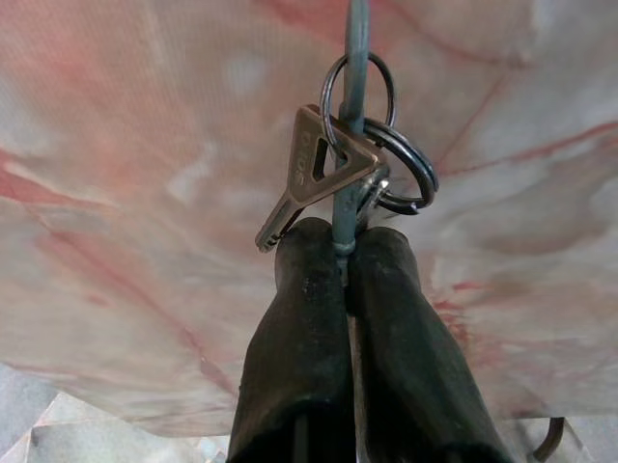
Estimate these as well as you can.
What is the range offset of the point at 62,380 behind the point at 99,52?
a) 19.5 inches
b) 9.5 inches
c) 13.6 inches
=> b) 9.5 inches
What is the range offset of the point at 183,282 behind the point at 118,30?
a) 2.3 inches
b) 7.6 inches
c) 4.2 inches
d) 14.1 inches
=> c) 4.2 inches
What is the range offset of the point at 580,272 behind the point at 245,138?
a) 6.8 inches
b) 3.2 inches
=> b) 3.2 inches
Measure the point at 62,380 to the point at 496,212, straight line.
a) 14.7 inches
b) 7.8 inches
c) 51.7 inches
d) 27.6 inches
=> a) 14.7 inches
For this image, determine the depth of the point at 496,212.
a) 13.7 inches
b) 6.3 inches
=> b) 6.3 inches
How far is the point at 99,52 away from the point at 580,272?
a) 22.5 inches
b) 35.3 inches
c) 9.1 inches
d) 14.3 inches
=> c) 9.1 inches
